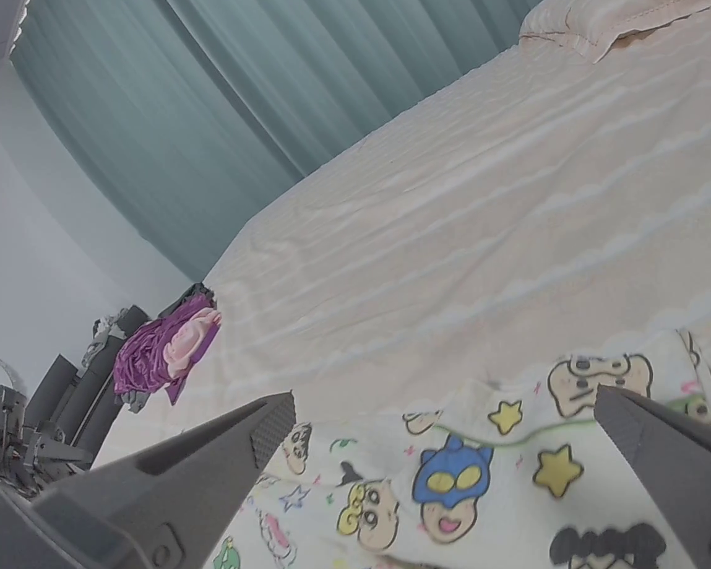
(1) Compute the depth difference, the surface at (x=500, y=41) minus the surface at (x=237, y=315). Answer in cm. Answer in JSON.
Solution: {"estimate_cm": 42}
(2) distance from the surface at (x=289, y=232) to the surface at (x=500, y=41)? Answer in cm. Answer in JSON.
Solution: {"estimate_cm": 128}
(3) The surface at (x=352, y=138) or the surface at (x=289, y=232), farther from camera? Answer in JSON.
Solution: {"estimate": "surface at (x=352, y=138)"}
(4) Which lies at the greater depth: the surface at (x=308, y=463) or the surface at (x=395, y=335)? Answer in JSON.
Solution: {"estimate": "surface at (x=395, y=335)"}
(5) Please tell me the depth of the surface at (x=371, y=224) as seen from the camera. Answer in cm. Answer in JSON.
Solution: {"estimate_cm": 51}
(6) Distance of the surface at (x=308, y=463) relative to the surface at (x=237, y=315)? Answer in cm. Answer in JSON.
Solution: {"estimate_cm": 47}
